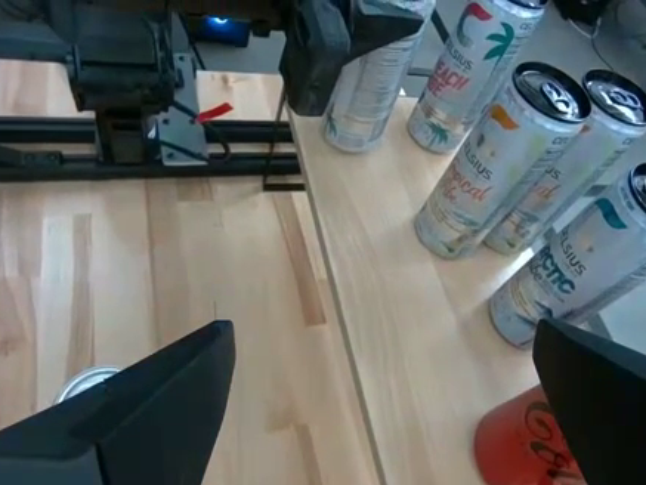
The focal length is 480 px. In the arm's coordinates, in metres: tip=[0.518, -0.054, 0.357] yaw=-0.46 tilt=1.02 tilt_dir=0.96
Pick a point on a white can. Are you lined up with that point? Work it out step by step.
White can: at (495, 24)
Spot straight below the gripper: below the picture
Offset right in the picture ≈ 0.114 m
Offset up in the picture ≈ 0.305 m
Picture right, in the arm's axes = (cos(yaw), sin(yaw)) = (cos(-0.46), sin(-0.46)) = (0.896, -0.444)
Picture up, in the arm's axes = (-sin(yaw), cos(yaw)) = (0.444, 0.896)
Move = offset right × picture right + offset up × picture up = 0.114 × (0.896, -0.444) + 0.305 × (0.444, 0.896) = (0.238, 0.223) m
New position = tip + move = (0.518, -0.054) + (0.238, 0.223) = (0.756, 0.169) m
Length of the move = √(0.238² + 0.223²) = 0.326 m
Lined up (within 0.02 m)? 0.326 ≥ 0.02, so no
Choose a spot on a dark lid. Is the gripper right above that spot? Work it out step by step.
Dark lid: at (546, 86)
Spot straight below the gripper: below the picture
Offset right in the picture ≈ 0.124 m
Offset up in the picture ≈ 0.212 m
Picture right, in the arm's axes = (cos(yaw), sin(yaw)) = (cos(-0.46), sin(-0.46)) = (0.896, -0.444)
Picture up, in the arm's axes = (-sin(yaw), cos(yaw)) = (0.444, 0.896)
Move = offset right × picture right + offset up × picture up = 0.124 × (0.896, -0.444) + 0.212 × (0.444, 0.896) = (0.205, 0.135) m
New position = tip + move = (0.518, -0.054) + (0.205, 0.135) = (0.723, 0.081) m
Length of the move = √(0.205² + 0.135²) = 0.245 m
Lined up (within 0.02 m)? 0.245 ≥ 0.02, so no
